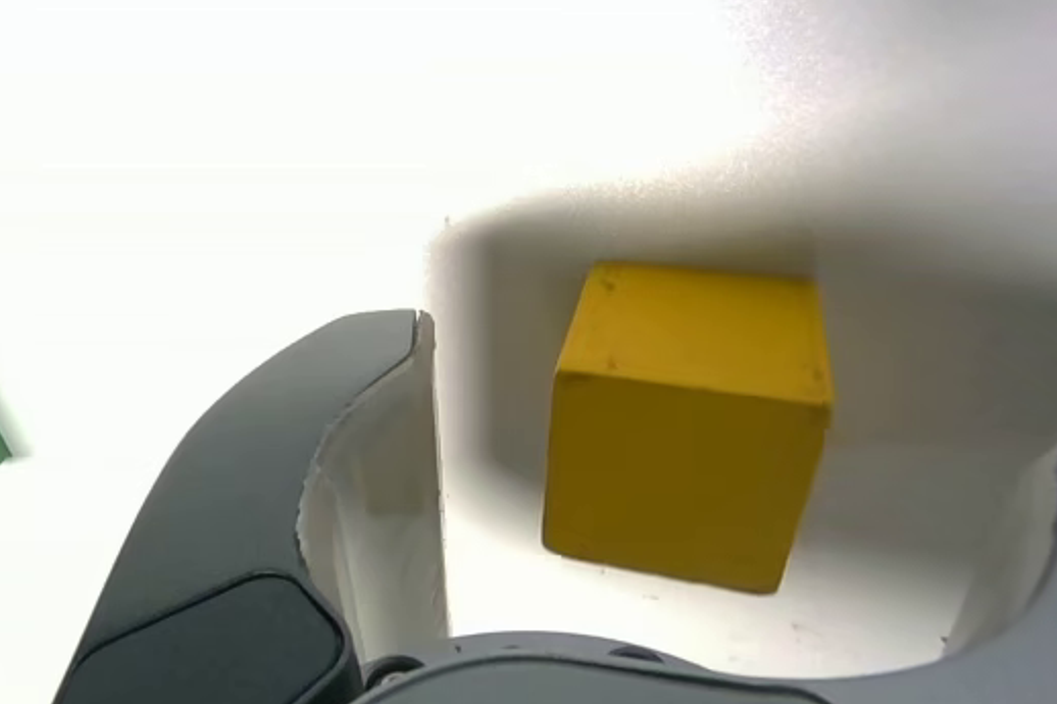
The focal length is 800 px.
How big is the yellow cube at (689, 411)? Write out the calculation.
Physical size ≈ 5.4 cm
Opposite edges: (658, 571), (716, 275)
Apparent size = √((716 - 658)² + (571 - 275)²) = 302 px
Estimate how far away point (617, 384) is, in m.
0.12
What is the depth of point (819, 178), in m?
0.13
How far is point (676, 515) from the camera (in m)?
0.13
